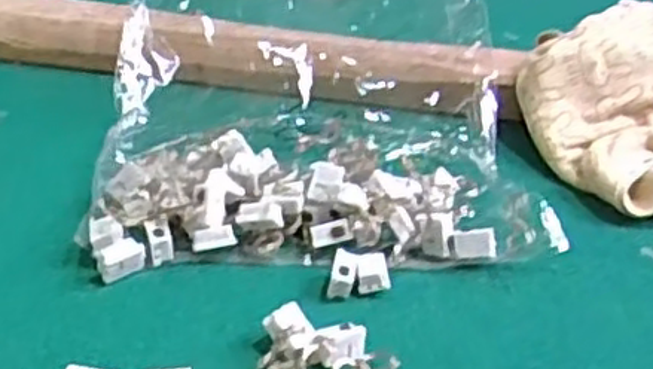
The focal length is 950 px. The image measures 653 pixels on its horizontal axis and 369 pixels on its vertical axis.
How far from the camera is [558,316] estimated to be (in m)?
0.60

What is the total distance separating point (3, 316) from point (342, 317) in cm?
20.2

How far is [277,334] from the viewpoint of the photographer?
1.764ft

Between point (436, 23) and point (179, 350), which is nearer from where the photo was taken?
point (179, 350)

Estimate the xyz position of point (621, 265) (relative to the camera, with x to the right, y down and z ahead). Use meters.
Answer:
(0.203, 0.056, 0.661)

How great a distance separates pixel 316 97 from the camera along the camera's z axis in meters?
0.78

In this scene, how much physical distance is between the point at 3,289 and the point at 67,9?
35.1 cm

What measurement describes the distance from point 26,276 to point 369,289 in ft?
0.71

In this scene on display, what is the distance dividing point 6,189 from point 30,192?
1.8 cm

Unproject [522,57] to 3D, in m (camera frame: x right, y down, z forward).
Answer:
(0.166, -0.108, 0.800)

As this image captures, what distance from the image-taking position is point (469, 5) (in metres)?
0.80

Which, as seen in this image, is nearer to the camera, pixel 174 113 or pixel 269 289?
pixel 269 289

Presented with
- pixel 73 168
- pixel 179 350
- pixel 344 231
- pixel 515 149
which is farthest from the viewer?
pixel 515 149

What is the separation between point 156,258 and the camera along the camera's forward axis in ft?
1.98

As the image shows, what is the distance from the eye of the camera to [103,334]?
0.55m

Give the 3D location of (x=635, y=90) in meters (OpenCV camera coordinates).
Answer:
(0.250, -0.077, 0.769)

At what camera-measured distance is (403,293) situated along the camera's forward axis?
60.5cm

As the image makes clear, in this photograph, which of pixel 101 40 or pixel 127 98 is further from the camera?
pixel 101 40

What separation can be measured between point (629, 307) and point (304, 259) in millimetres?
213

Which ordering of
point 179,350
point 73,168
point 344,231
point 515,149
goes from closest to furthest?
1. point 179,350
2. point 344,231
3. point 73,168
4. point 515,149

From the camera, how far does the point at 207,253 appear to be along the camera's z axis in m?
0.62

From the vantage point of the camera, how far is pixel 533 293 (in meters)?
0.62

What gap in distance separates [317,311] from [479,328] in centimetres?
10.0
